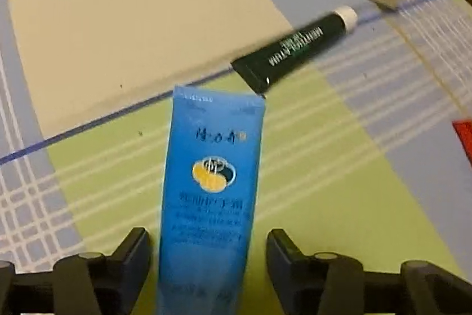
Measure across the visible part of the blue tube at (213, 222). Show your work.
True span ≈ 3.0 cm
Endpoints: (161, 217), (252, 226)
Apparent span = √((252 - 161)² + (226 - 217)²) = 91 px
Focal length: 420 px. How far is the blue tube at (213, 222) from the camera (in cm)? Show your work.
Distance = focal length · true span / apparent span = 420 · 3.0 / 91 = 13.8 cm
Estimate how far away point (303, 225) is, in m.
0.181
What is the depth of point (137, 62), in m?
0.212
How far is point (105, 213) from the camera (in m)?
0.176
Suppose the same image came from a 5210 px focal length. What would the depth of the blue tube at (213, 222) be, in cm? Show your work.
Distance = focal length · true span / apparent span = 5210 · 3.0 / 91 = 171.8 cm
